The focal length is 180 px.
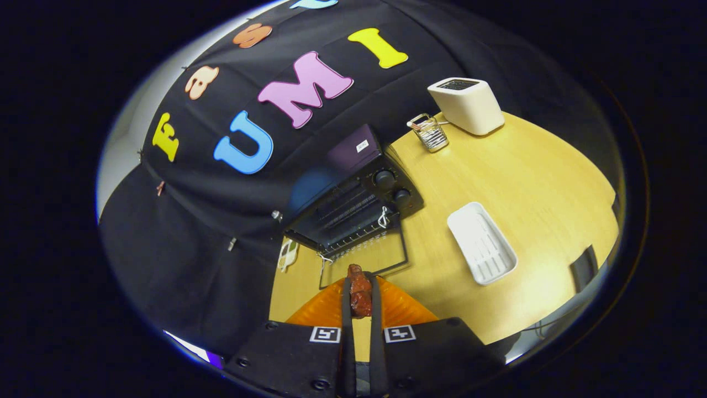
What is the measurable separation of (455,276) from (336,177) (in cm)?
31.8

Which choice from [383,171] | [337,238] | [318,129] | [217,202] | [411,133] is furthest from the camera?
[217,202]

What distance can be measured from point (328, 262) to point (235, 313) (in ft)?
3.07

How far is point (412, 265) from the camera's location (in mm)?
337

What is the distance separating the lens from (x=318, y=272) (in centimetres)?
52.6

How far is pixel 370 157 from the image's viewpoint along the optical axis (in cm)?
31.5

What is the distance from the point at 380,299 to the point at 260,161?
93.3 centimetres

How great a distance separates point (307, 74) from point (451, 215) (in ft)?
2.69

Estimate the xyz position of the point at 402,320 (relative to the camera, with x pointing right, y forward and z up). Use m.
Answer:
(0.022, 0.075, -0.068)

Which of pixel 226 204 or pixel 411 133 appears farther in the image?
pixel 226 204

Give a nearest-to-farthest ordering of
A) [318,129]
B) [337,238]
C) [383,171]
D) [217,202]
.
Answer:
[383,171]
[337,238]
[318,129]
[217,202]

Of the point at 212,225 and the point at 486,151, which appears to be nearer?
the point at 486,151

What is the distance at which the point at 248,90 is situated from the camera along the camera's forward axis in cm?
54.8

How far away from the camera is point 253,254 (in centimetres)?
101.8

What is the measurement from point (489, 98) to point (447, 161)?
24.3cm

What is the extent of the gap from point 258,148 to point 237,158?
150 mm

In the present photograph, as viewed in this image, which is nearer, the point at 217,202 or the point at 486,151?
the point at 486,151

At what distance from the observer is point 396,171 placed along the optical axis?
325 millimetres

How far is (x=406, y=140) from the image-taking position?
2.066 ft

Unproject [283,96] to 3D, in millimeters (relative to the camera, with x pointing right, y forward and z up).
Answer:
(-340, 610, 562)

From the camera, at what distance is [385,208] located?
415 mm

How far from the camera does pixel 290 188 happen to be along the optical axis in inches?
36.18

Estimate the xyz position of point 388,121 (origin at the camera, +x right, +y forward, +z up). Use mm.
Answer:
(130, 730, 438)
